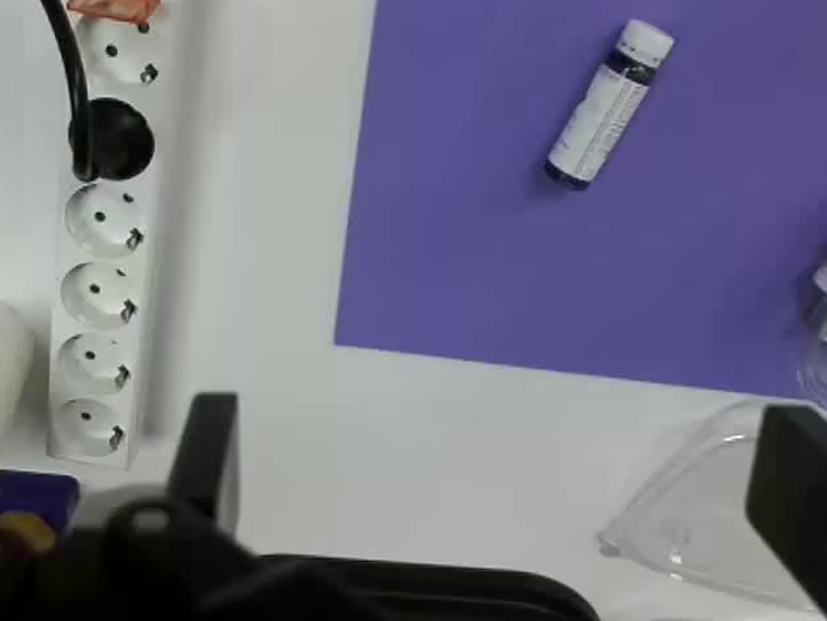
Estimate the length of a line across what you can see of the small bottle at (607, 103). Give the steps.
Physical size ≈ 7.7 cm
Opposite edges: (563, 180), (654, 26)
Size in pixels = √((654 − 563)² + (180 − 26)²) = 179 px
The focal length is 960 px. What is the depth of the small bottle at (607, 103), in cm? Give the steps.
Distance = focal length × physical size ÷ size in pixels = 960 × 7.7 ÷ 179 = 41.3 cm
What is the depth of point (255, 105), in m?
0.471
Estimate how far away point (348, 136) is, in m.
0.477
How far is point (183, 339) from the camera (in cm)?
54.3
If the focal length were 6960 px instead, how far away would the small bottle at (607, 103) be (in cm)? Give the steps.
Distance = focal length × physical size ÷ size in pixels = 6960 × 7.7 ÷ 179 = 299.4 cm
